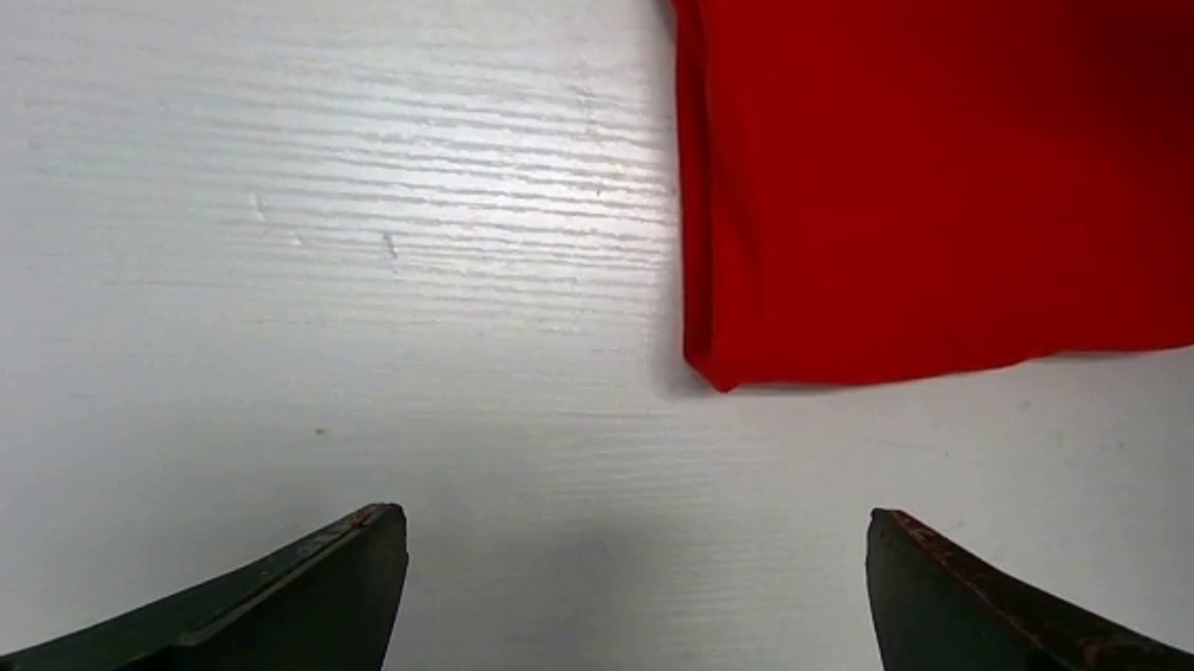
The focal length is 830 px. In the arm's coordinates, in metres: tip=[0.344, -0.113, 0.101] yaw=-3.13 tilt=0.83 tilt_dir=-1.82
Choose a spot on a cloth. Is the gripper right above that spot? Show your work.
Cloth: at (981, 140)
Where the gripper would land: (560, 463)
Error right in the image ≈ 0.120 m
Error up in the image ≈ 0.094 m
Image right, in the arm's axes = (cos(yaw), sin(yaw)) = (cos(-3.13), sin(-3.13)) = (-1.000, -0.012)
Image up, in the arm's axes = (-sin(yaw), cos(yaw)) = (0.012, -1.000)
Move = error right × image right + error up × image up = 0.120 × (-1.000, -0.012) + 0.094 × (0.012, -1.000) = (-0.119, -0.095) m
New position = tip + move = (0.344, -0.113) + (-0.119, -0.095) = (0.225, -0.208) m
Distance to move = √((-0.119)² + (-0.095)²) = 0.152 m
Lined up (within 0.02 m)? 0.152 ≥ 0.02, so no
